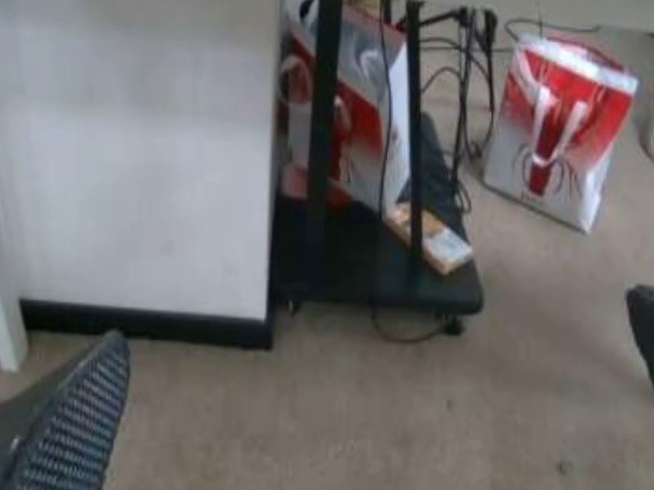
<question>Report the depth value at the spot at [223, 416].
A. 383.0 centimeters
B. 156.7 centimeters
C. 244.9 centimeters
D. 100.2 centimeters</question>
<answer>D</answer>
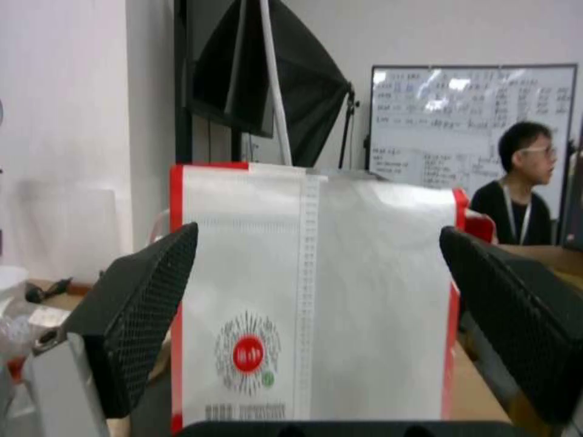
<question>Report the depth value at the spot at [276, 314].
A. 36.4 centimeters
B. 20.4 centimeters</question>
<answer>B</answer>
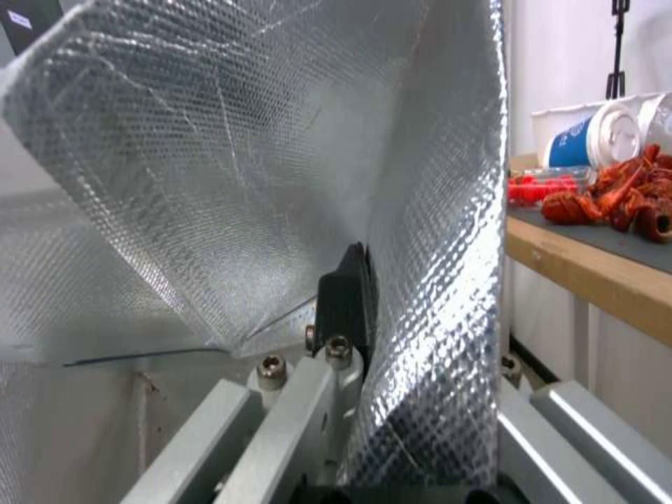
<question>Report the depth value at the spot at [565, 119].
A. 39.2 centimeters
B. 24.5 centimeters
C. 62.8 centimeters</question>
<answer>C</answer>
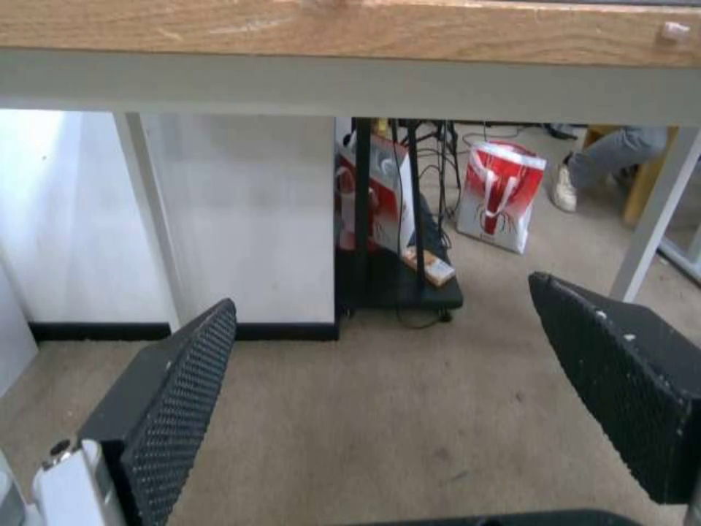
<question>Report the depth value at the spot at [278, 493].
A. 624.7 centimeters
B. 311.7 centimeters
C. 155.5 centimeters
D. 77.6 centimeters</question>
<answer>D</answer>
